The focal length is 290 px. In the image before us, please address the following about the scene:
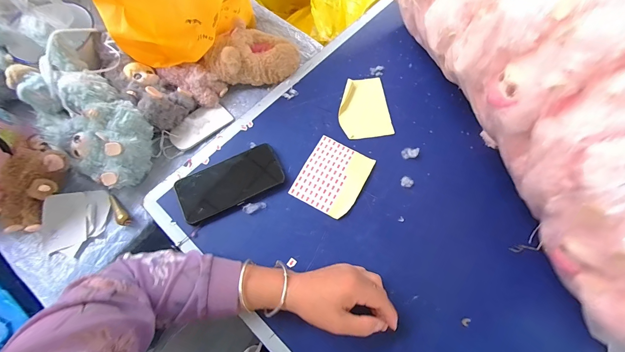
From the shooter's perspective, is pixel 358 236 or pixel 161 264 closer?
pixel 161 264

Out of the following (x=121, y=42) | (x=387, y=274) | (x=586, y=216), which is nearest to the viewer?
(x=586, y=216)

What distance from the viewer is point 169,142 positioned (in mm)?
527

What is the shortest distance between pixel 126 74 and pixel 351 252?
1.570 ft

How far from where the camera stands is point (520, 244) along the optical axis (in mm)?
428

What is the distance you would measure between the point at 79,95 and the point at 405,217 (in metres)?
0.537

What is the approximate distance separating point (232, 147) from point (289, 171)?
4.29 inches

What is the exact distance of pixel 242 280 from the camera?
1.186 feet

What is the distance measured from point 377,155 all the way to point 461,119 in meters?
0.174

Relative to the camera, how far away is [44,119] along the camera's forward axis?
50.4 centimetres

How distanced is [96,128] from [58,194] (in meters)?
0.117

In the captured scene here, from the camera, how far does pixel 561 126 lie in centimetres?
29.3

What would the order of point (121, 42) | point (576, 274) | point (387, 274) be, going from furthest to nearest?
1. point (121, 42)
2. point (387, 274)
3. point (576, 274)

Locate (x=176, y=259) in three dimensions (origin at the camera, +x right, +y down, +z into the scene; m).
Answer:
(-0.175, 0.107, 0.369)

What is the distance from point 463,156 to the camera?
49.2cm

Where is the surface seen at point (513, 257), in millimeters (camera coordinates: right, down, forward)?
(300, 122, 429)

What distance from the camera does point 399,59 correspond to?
0.562m

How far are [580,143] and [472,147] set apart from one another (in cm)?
22.1

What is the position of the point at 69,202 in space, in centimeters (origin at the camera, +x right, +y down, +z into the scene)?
(-37.9, 4.2, 44.8)

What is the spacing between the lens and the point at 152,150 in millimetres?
492

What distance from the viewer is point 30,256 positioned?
1.426ft

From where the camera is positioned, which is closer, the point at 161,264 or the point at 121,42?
the point at 161,264

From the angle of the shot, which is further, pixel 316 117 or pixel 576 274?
pixel 316 117
